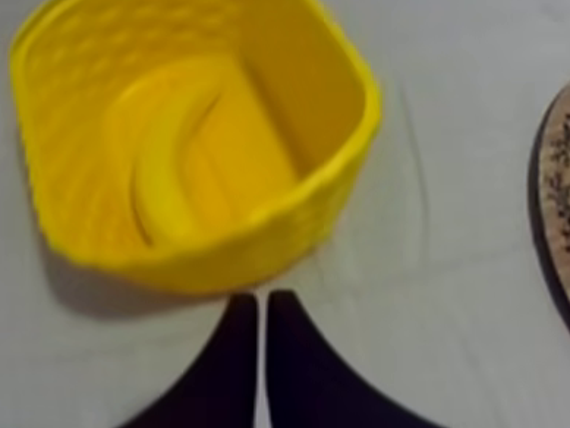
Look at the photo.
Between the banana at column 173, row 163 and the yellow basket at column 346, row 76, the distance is 15 cm.
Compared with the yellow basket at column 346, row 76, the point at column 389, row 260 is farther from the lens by 6 cm.
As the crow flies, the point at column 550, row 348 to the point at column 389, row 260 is 12 cm.
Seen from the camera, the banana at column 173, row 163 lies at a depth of 40 cm.
